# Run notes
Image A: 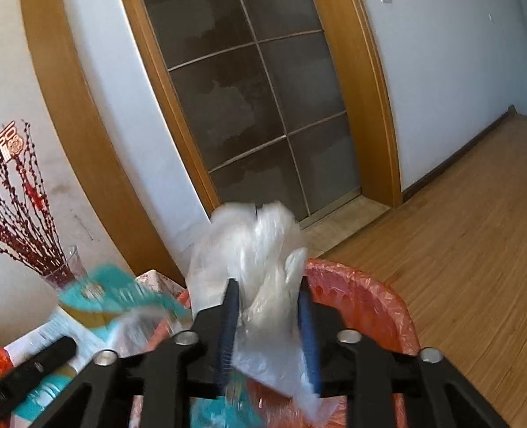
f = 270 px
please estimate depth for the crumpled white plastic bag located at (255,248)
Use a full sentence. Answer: The camera sees the crumpled white plastic bag located at (255,248) at a depth of 11.8 cm.
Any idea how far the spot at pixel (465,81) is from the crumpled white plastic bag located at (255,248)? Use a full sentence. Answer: From the spot at pixel (465,81) to the crumpled white plastic bag located at (255,248) it is 230.4 cm.
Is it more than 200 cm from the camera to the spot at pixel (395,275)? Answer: Nope
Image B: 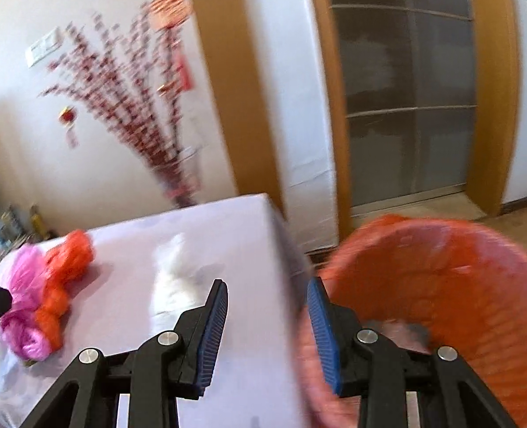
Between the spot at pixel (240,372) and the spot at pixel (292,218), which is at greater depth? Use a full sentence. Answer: When the spot at pixel (240,372) and the spot at pixel (292,218) are compared by camera distance, the farther is the spot at pixel (292,218).
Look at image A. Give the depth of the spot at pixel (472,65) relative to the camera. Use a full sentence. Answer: The spot at pixel (472,65) lies at roughly 148.1 cm from the camera.
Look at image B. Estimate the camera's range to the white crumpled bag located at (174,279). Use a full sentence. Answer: The range from the camera to the white crumpled bag located at (174,279) is 26.4 cm.
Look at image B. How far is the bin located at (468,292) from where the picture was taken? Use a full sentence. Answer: The range from the camera to the bin located at (468,292) is 27.2 cm.
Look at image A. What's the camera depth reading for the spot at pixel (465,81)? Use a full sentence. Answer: The spot at pixel (465,81) has a depth from the camera of 147.9 cm.
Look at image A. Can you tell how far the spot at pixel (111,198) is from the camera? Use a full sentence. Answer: The range from the camera to the spot at pixel (111,198) is 81.7 cm.
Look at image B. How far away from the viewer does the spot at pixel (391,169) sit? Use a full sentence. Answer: The distance between the lens and the spot at pixel (391,169) is 129.9 cm.
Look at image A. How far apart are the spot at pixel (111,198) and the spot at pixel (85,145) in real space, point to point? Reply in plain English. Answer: Straight-line distance, the spot at pixel (111,198) to the spot at pixel (85,145): 20.3 cm.
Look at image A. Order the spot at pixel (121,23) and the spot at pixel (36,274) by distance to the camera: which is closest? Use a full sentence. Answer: For the spot at pixel (121,23) versus the spot at pixel (36,274), closer to the camera is the spot at pixel (121,23).
